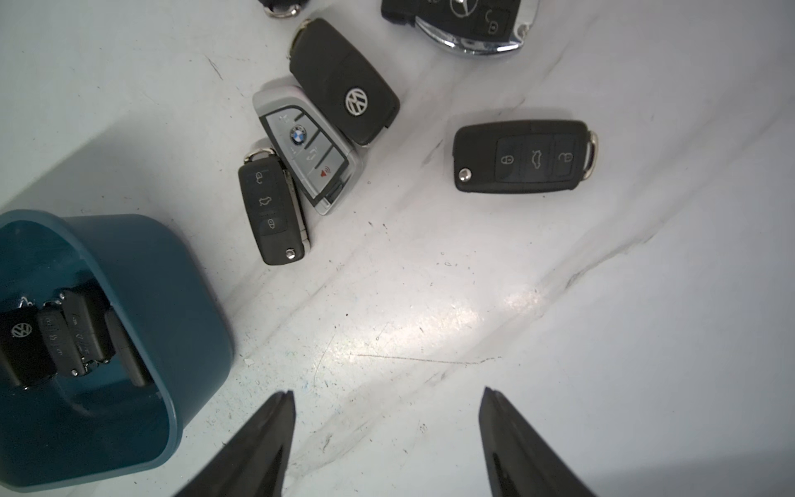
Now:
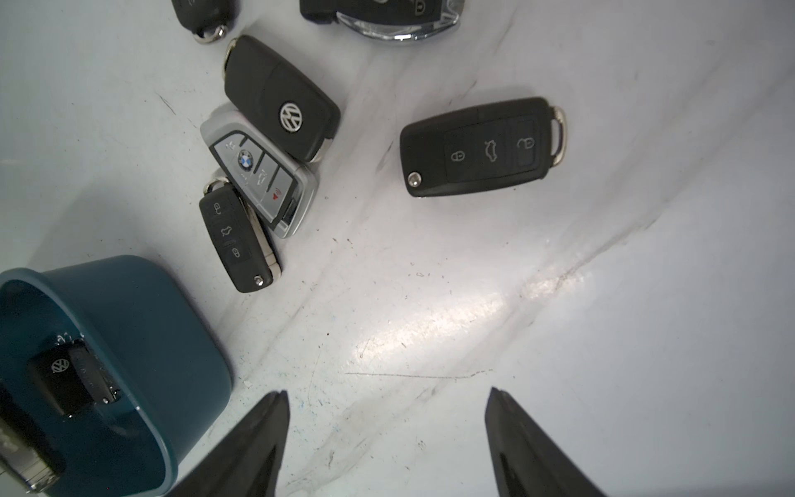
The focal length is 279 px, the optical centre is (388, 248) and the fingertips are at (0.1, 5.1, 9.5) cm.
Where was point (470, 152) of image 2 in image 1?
[518, 158]
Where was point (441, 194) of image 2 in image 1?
[485, 191]
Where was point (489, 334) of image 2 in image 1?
[503, 324]
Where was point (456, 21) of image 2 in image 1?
[519, 46]
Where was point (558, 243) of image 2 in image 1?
[573, 247]
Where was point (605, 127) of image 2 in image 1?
[625, 154]
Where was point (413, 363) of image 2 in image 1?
[428, 348]
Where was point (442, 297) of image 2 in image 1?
[465, 287]
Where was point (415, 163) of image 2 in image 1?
[466, 161]
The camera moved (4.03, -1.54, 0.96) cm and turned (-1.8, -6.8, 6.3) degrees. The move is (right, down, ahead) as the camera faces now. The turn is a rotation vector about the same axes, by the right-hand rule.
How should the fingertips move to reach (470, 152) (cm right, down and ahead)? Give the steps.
Match in image 1: (518, 158)
Lens distortion: small
With the camera's turn undone = (518, 158) rotated by (1.8, 6.8, -6.3) degrees = (550, 125)
Shift in x = 550 − 470 = 80 px
Pixels from centre = 550 − 388 = 162 px
Depth = (focal length × move right − pixels from centre × move ahead) ÷ shift = (279 × 4.03 − 162 × 0.96) ÷ 80 = (1124.37 − 155.52) ÷ 80 = 968.85 ÷ 80 = 12.1 cm
Right of the camera ≈ 3.5 cm
Down from the camera ≈ -3.9 cm
Offset = (right, down, depth) − fingertips = (3.5, -3.9, 12.1) − (0.1, 5.1, 9.5) = (3.4, -9.0, 2.6) cm
Would closing now pinch that exact spot? no
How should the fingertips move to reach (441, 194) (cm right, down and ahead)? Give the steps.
Match in image 1: (485, 191)
Lens distortion: small
With the camera's turn undone = (485, 191) rotated by (1.8, 6.8, -6.3) degrees = (517, 166)
Shift in x = 517 − 441 = 76 px
Pixels from centre = 517 − 388 = 129 px
Depth = (focal length × move right − pixels from centre × move ahead) ÷ shift = (279 × 4.03 − 129 × 0.96) ÷ 76 = (1124.37 − 123.84) ÷ 76 = 1000.53 ÷ 76 = 13.2 cm
Right of the camera = (x − centre x) × depth ÷ focal length = (441 − 388) × 13.2 ÷ 279 = 2.5 cm
Down from the camera = (y − centre y) × depth ÷ focal length = (194 − 248) × 13.2 ÷ 279 = -2.6 cm
Offset = (right, down, depth) − fingertips = (2.5, -2.6, 13.2) − (0.1, 5.1, 9.5) = (2.4, -7.7, 3.7) cm
Would closing now pinch that exact spot? no
